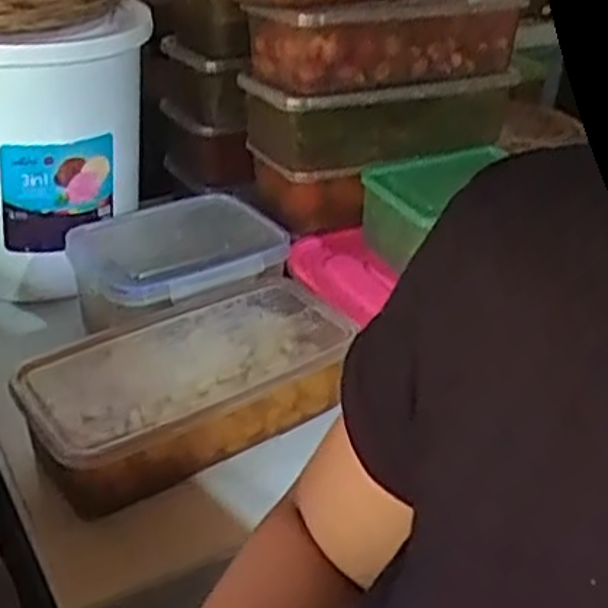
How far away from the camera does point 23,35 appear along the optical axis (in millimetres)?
707

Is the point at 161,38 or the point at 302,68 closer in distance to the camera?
the point at 302,68

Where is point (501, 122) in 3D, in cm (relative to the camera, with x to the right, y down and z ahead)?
(19.1, -17.6, 82.4)

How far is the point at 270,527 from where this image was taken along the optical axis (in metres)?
0.415

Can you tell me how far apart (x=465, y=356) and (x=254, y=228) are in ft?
1.046

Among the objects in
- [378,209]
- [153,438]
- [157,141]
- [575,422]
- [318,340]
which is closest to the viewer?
[575,422]

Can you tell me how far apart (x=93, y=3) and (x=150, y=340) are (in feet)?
0.980

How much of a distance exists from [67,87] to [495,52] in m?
0.388

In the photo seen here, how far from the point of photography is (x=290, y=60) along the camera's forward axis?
691 millimetres

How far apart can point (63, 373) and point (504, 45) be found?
1.617 ft

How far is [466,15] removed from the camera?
0.748m

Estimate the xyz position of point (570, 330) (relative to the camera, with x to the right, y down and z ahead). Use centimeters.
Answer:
(15.8, 1.5, 50.8)

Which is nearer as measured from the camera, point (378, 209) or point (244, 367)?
point (244, 367)

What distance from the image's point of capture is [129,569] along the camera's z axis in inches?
22.00

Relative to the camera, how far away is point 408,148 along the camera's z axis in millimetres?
792

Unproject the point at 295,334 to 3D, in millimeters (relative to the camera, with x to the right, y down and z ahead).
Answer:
(-7, 25, 691)

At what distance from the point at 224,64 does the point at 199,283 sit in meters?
0.237

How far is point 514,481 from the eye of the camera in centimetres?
50.1

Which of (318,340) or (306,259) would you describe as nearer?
(318,340)

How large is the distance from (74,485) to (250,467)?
0.470 ft

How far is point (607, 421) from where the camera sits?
0.509 m

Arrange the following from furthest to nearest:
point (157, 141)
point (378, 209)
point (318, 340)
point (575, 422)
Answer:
point (157, 141)
point (378, 209)
point (318, 340)
point (575, 422)

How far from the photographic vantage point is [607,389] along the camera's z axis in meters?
0.511
